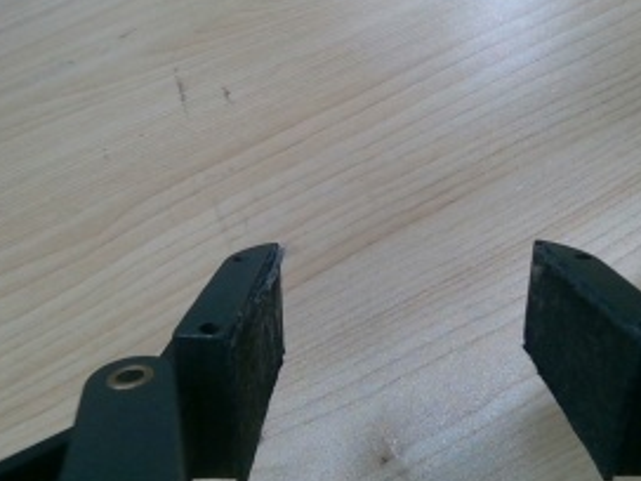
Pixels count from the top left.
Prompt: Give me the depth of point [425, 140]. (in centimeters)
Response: About 20.4 centimeters.

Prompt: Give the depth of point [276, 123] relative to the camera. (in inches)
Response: About 9.1 inches.

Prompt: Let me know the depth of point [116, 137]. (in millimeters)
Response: About 254 millimeters.

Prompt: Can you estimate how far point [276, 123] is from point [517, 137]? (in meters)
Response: About 0.103 meters.

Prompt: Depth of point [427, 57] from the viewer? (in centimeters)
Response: About 23.0 centimeters.

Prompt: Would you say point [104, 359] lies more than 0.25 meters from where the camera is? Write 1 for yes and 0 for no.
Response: 0

